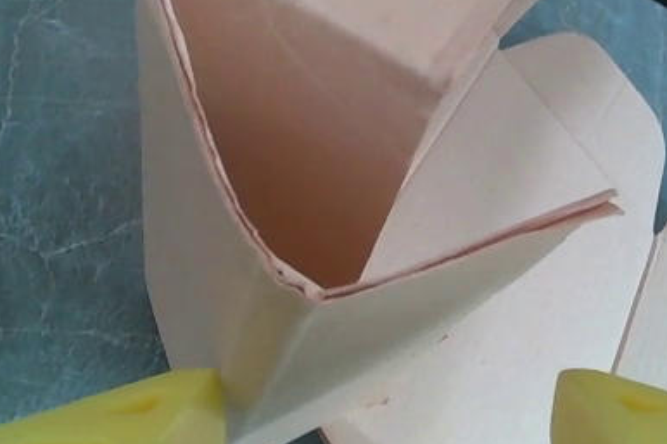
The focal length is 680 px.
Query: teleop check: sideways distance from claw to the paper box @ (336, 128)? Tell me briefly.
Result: Should be 0.6cm left.
